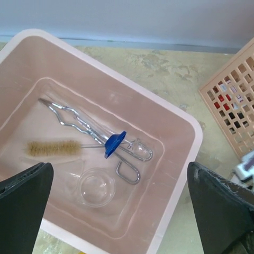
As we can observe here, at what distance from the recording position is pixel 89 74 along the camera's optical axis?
1.121 feet

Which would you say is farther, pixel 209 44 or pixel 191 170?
pixel 209 44

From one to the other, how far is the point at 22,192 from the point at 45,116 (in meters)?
0.33

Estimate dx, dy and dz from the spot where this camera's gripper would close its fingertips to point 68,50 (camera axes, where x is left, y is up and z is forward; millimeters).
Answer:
(75, 131, 167)

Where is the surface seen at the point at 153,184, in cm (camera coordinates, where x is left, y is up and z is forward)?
(-4.4, -9.5, 38.0)

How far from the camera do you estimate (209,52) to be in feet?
1.79

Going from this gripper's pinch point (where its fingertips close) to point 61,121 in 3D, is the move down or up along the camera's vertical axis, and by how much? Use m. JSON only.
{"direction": "up", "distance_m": 0.037}

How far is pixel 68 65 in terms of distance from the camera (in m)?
0.35

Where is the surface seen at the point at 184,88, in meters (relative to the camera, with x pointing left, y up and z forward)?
(-0.127, 0.086, 0.503)

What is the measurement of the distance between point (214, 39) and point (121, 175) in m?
0.39

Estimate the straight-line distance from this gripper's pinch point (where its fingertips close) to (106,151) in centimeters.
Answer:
23.3

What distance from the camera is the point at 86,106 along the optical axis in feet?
1.41

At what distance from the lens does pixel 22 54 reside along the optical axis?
1.056 ft

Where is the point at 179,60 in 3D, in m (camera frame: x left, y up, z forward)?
(-0.122, 0.154, 0.523)

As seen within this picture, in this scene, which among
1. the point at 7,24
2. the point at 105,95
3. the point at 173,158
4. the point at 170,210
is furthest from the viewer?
the point at 7,24

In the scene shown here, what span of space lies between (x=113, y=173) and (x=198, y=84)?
0.907 feet

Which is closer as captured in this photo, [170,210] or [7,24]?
[170,210]

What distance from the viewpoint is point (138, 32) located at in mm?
501

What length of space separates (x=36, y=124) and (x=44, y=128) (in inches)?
0.65

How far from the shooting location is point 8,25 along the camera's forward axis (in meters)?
0.45

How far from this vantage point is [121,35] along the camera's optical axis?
1.654 ft

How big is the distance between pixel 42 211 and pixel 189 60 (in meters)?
0.49

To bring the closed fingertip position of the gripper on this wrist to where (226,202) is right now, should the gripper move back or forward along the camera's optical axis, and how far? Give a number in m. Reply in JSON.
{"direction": "back", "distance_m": 0.059}

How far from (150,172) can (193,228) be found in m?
0.13

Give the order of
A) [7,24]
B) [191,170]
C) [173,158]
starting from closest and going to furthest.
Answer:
[191,170] < [173,158] < [7,24]

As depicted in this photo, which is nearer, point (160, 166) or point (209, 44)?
point (160, 166)

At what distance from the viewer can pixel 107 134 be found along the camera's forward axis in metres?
0.43
